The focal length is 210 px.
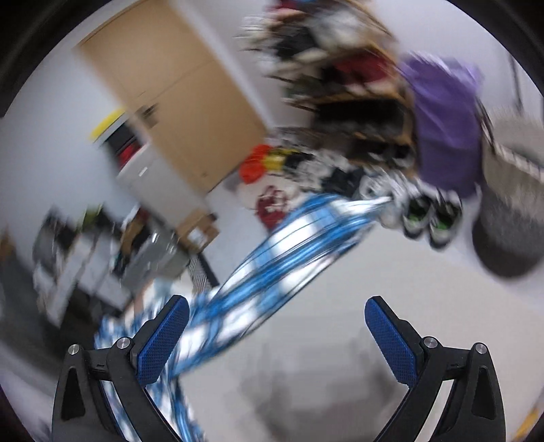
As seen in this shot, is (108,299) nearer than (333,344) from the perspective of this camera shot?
No

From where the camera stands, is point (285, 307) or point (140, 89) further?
point (140, 89)

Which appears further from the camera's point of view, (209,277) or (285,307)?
(209,277)

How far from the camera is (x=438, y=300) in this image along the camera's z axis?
0.148 m

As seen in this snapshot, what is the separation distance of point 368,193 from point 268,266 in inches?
23.62

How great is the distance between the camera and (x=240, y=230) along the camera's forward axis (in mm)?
1165

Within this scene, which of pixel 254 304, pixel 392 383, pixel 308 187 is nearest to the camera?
pixel 392 383

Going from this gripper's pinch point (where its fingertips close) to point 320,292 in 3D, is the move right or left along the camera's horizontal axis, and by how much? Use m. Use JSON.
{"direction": "right", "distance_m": 0.045}

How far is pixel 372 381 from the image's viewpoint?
138 mm

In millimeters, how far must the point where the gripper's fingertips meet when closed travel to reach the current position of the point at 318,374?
112

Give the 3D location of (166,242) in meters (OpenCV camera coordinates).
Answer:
(-0.601, 0.046, 1.012)

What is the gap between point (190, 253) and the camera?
1.194m

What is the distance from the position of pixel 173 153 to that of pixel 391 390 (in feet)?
5.784

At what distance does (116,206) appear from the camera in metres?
1.275

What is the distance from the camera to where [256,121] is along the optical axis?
1673 mm

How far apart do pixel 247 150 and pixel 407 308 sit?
1.846 meters

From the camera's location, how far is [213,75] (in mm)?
1271

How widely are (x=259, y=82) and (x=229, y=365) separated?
1775 mm

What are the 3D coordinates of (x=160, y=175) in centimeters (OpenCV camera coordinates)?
(-67.5, -33.6, 102.3)

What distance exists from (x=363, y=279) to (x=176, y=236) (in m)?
1.192

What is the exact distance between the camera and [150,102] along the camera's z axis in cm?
111.9

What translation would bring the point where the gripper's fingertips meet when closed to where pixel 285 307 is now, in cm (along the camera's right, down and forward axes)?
(0.7, 4.8, 10.3)

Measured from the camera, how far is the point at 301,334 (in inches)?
7.95

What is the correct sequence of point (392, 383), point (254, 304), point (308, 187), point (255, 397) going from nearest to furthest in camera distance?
point (392, 383) < point (255, 397) < point (254, 304) < point (308, 187)

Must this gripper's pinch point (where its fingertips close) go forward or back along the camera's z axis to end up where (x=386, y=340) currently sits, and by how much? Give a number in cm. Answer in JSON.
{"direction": "back", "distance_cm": 5.0}

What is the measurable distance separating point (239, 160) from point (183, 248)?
0.983 m

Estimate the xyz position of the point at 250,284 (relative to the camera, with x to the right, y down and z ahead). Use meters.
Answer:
(-0.038, 0.068, 0.274)
